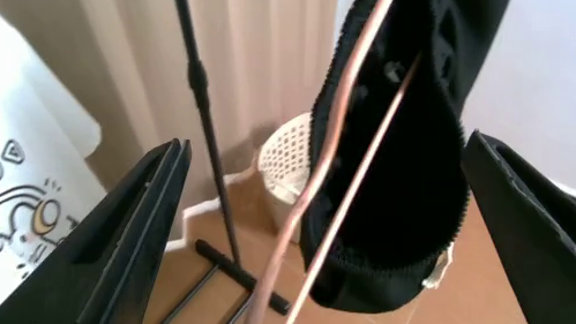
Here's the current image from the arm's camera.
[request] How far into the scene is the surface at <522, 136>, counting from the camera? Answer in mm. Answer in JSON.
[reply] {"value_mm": 1372}
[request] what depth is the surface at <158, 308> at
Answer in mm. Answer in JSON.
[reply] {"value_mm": 1184}
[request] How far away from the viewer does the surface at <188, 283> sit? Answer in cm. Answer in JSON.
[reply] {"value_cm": 124.8}
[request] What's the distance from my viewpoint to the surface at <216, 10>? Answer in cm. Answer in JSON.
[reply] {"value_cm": 99.0}
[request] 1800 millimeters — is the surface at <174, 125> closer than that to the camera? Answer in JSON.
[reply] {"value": true}
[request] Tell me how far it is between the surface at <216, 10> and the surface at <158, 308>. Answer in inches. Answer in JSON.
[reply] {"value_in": 35.4}
